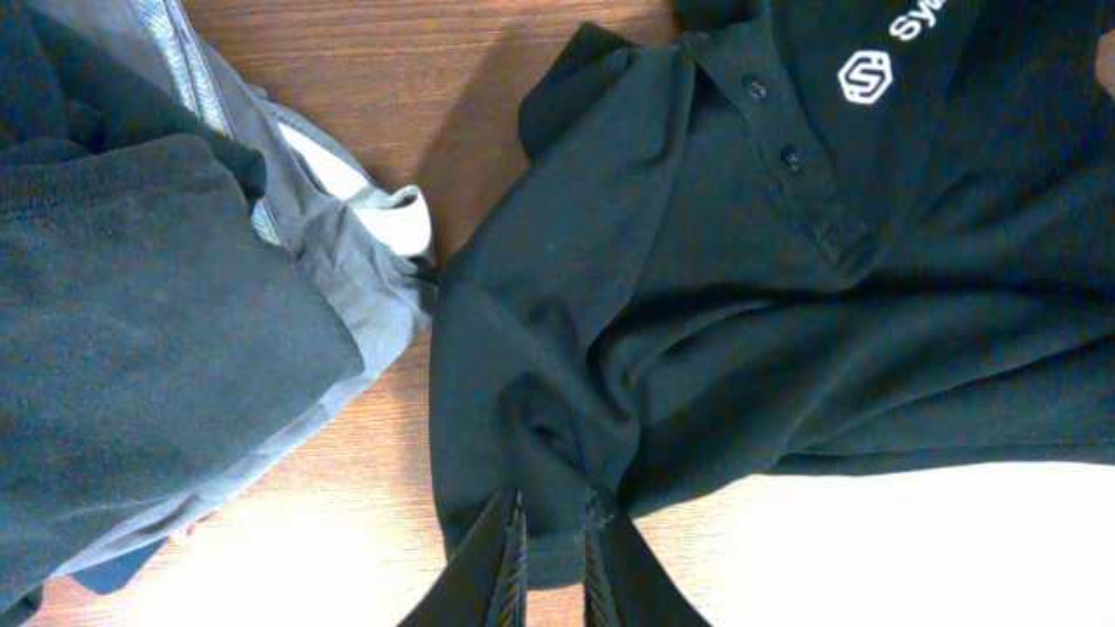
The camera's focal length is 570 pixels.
**Question:** Looking at a transparency of this image from the side where it reads correctly, is the grey garment near (370, 284) to the left or right?
**Answer:** left

**Question:** After a left-right mirror of this image, would the part of the grey garment near (370, 284) sit in the right or left half?
**Answer:** right

